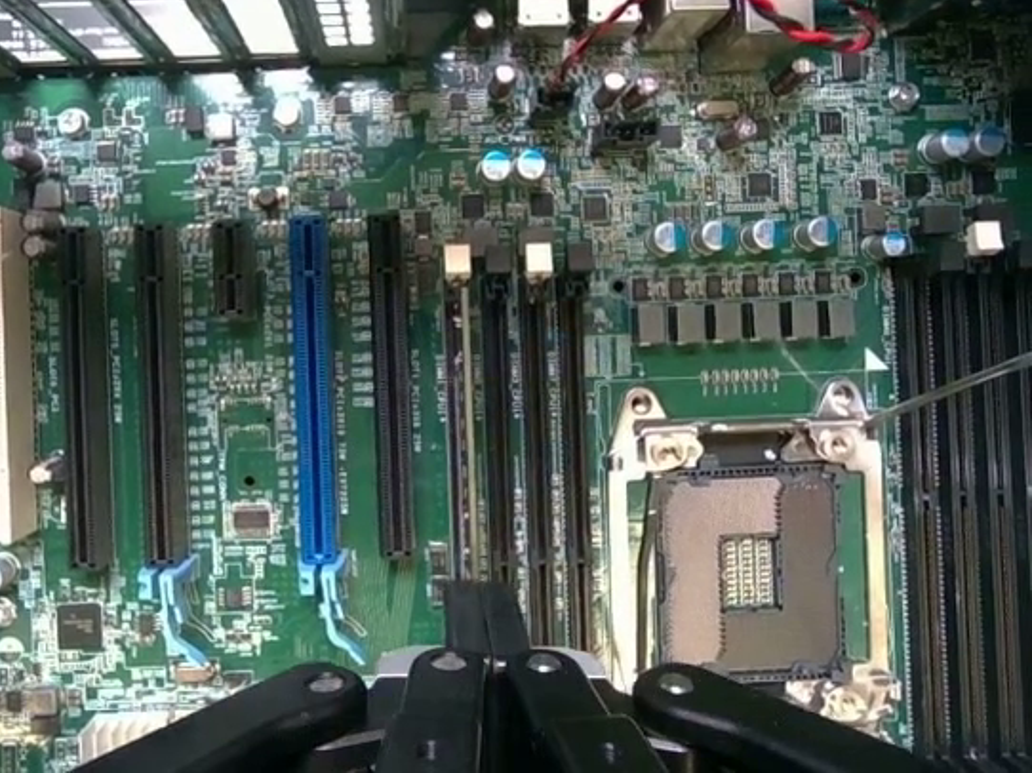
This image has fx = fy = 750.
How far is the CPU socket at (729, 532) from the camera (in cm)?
21.0
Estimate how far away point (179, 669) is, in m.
0.201
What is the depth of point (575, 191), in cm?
20.6
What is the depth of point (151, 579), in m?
0.188
